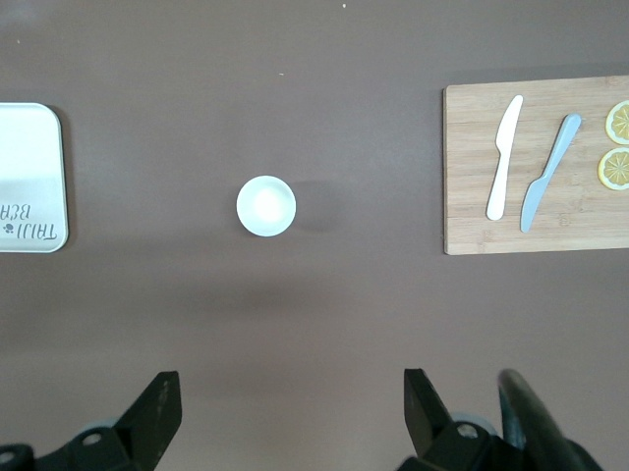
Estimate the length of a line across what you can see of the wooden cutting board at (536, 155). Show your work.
Real span ≈ 23.9 cm
Endpoints: (536, 80), (536, 250)
Apparent span = 250 - 80 = 170 px
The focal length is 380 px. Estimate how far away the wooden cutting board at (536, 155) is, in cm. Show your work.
Distance = focal length · real span / apparent span = 380 · 23.9 / 170 = 53.4 cm
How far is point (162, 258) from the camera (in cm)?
57.9
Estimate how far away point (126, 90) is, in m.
0.550
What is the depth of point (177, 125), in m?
0.554
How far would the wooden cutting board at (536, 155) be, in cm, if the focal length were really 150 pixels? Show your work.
Distance = focal length · real span / apparent span = 150 · 23.9 / 170 = 21.1 cm
